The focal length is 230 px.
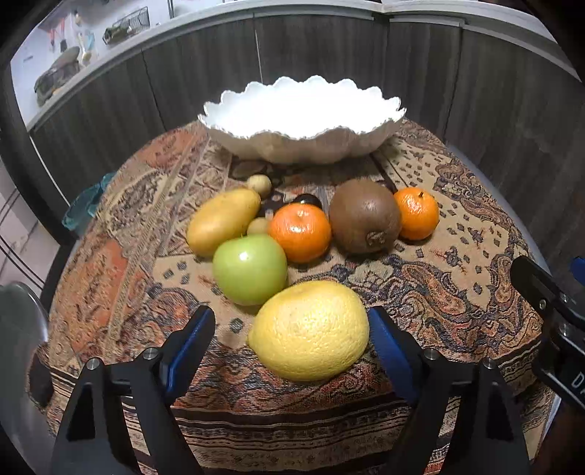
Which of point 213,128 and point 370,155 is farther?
point 370,155

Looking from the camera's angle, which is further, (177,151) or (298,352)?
(177,151)

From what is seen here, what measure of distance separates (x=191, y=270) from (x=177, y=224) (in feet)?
0.213

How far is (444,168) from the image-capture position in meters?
0.242

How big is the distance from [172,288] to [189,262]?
0.092 ft

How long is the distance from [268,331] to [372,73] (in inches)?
35.34

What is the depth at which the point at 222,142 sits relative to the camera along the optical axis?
220 millimetres

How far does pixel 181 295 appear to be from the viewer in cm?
16.1

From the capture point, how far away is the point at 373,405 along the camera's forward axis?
0.344 feet

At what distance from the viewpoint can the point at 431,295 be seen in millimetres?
145

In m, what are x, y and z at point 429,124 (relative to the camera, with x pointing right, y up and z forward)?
(0.379, 0.337, 0.456)

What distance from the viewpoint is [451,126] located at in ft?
1.251

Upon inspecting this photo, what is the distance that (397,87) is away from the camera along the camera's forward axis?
1.778 feet

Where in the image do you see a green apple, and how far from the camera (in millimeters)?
(250, 268), 131 millimeters

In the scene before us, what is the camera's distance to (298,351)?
0.302 feet

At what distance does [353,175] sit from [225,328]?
8.19 inches

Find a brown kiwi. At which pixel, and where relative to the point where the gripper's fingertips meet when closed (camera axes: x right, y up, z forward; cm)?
(363, 216), offset (5.0, 5.6, 1.4)

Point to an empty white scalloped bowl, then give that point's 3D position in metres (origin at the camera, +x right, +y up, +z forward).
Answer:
(303, 143), at (0.013, 0.098, 0.194)

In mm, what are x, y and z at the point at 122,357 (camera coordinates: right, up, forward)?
(-132, -86, 126)

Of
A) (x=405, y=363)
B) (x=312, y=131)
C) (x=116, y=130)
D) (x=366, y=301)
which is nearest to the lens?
(x=405, y=363)

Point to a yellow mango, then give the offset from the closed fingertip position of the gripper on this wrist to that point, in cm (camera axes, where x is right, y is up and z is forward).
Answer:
[222, 221], offset (-5.1, 5.5, 3.6)

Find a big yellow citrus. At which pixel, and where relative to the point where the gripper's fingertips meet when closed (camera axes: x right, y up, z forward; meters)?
[310,328], offset (0.009, -0.001, -0.036)
